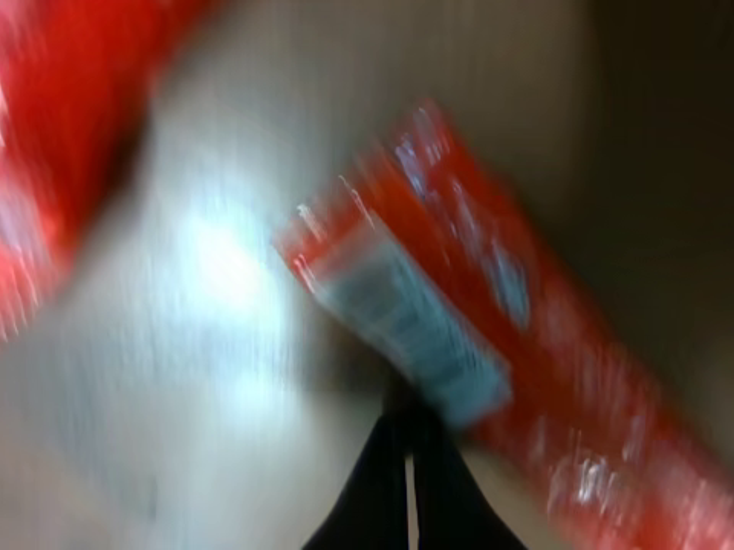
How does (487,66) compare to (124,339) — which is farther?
(124,339)

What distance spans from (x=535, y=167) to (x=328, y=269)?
0.122ft

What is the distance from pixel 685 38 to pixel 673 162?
0.057 feet

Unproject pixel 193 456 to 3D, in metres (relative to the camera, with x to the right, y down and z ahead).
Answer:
(-0.035, 0.037, 0.103)

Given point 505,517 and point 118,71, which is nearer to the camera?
point 118,71

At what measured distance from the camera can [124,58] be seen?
0.07 meters

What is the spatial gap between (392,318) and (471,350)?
0.01 meters

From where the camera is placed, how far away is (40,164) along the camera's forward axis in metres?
0.07

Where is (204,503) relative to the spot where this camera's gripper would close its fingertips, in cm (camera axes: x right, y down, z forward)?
(-4.0, 1.4, 1.3)

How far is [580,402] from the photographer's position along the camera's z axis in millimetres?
87

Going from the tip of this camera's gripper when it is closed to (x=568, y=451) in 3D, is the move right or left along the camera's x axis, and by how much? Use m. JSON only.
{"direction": "right", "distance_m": 0.032}

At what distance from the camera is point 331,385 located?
0.09 meters

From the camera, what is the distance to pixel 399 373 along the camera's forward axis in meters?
0.09

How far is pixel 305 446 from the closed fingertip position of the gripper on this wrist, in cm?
1.8

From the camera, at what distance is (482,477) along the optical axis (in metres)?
0.10

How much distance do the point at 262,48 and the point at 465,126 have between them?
3.2cm

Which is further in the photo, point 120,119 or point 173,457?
point 173,457

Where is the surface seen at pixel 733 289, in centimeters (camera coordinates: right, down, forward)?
(6.2, 0.2, 8.0)

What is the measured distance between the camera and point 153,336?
9.3 centimetres

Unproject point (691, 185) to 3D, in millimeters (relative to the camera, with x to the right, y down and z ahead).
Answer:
(51, -14, 74)

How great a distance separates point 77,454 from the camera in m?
0.10

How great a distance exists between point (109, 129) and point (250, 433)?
0.197 feet

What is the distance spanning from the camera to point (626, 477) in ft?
0.30

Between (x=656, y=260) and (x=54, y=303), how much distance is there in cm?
10.5

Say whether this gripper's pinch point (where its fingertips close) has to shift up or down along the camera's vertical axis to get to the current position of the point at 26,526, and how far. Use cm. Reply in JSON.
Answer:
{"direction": "down", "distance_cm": 2.2}
